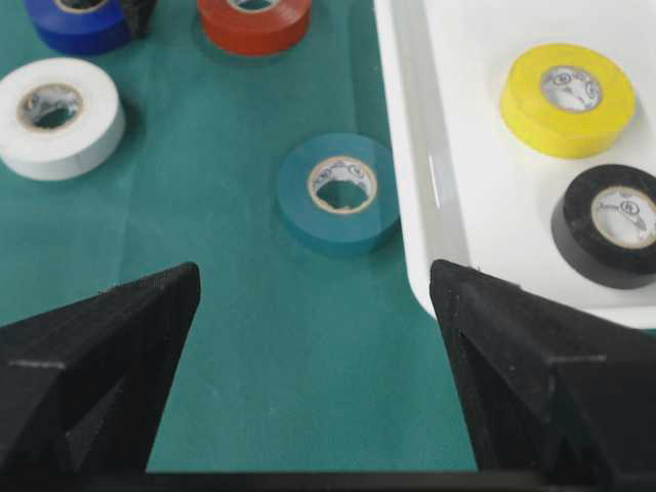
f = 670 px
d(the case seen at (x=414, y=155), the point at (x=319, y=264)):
7.5 centimetres
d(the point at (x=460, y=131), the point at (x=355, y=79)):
7.3 centimetres
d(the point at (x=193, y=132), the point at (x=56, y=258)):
10.5 centimetres
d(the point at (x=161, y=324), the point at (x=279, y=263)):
21.8 centimetres
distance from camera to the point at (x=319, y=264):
34.7 centimetres
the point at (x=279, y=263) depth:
34.7 centimetres
